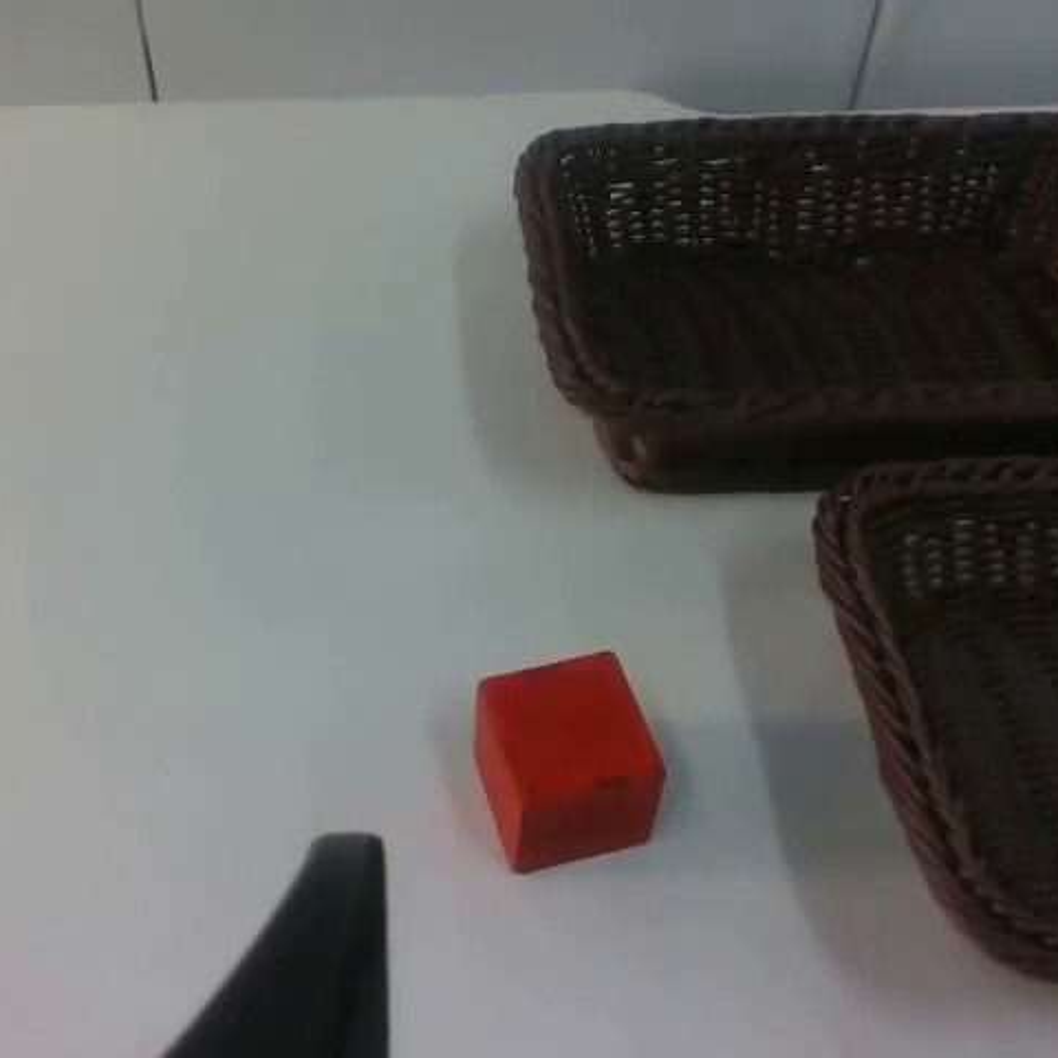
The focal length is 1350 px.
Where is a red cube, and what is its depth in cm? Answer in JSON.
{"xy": [571, 765], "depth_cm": 42.5}
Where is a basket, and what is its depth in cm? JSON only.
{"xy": [785, 303], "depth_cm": 62.1}
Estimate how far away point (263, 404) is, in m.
0.598
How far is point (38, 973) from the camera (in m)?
0.429
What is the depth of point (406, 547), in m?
0.545
